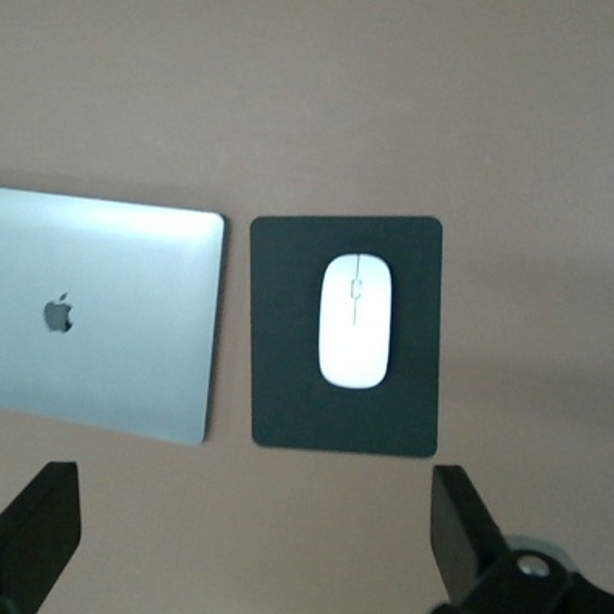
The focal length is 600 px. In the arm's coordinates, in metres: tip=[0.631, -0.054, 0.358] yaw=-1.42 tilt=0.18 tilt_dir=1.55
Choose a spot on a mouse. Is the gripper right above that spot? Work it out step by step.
Mouse: at (354, 313)
Spot straight below the gripper: (352, 318)
Error right in the image ≈ 0.002 m
Error up in the image ≈ 0.005 m
Image right, in the arm's axes = (cos(yaw), sin(yaw)) = (cos(-1.42), sin(-1.42)) = (0.150, -0.989)
Image up, in the arm's axes = (-sin(yaw), cos(yaw)) = (0.989, 0.150)
Move = error right · image right + error up · image up = 0.002 · (0.150, -0.989) + 0.005 · (0.989, 0.150) = (0.005, -0.001) m
Goal = tip + move = (0.631, -0.054) + (0.005, -0.001) = (0.636, -0.055) m
Distance to move = √(0.005² + (-0.001)²) = 0.005 m
Lined up (within 0.02 m)? 0.005 < 0.02, so yes
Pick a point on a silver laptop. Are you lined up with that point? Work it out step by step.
Silver laptop: at (65, 308)
Spot straight below the gripper: (352, 318)
Error right in the image ≈ -0.267 m
Error up in the image ≈ 0.007 m
Image right, in the arm's axes = (cos(yaw), sin(yaw)) = (cos(-1.42), sin(-1.42)) = (0.150, -0.989)
Image up, in the arm's axes = (-sin(yaw), cos(yaw)) = (0.989, 0.150)
Move = error right · image right + error up · image up = -0.267 · (0.150, -0.989) + 0.007 · (0.989, 0.150) = (-0.033, 0.265) m
Goal = tip + move = (0.631, -0.054) + (-0.033, 0.265) = (0.598, 0.211) m
Distance to move = √((-0.033)² + 0.265²) = 0.267 m
Lined up (within 0.02 m)? 0.267 ≥ 0.02, so no
